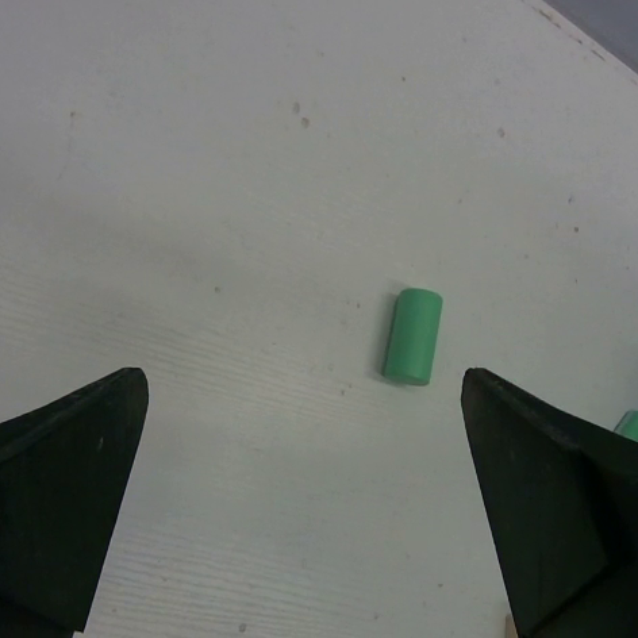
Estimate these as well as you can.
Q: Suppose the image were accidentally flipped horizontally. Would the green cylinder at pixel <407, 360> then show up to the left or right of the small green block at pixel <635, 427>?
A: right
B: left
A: A
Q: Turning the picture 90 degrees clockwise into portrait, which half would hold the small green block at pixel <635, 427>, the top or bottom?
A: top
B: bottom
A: B
